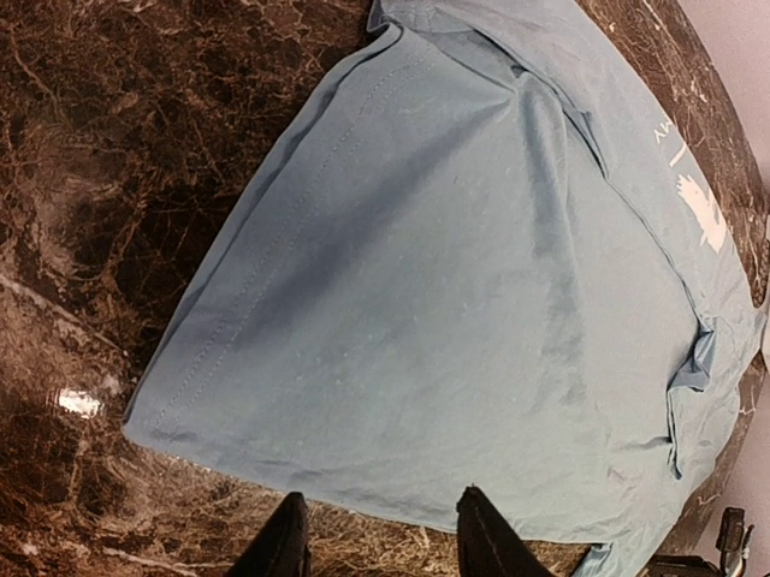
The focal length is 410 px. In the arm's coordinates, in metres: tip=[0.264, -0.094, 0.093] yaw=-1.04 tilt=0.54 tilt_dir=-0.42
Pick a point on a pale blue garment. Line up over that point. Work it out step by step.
Pale blue garment: pixel (472, 279)
Spot straight below the gripper: (297, 402)
Offset right in the image ≈ 0.085 m
Offset up in the image ≈ 0.046 m
Image right, in the arm's axes = (cos(yaw), sin(yaw)) = (cos(-1.04), sin(-1.04)) = (0.506, -0.862)
Image up, in the arm's axes = (-sin(yaw), cos(yaw)) = (0.862, 0.506)
Move = offset right × image right + offset up × image up = 0.085 × (0.506, -0.862) + 0.046 × (0.862, 0.506) = (0.083, -0.050) m
New position = tip + move = (0.264, -0.094) + (0.083, -0.050) = (0.347, -0.144) m
Distance to move = √(0.083² + (-0.050)²) = 0.097 m
Already lined up (within 0.02 m)? 0.097 ≥ 0.02, so no
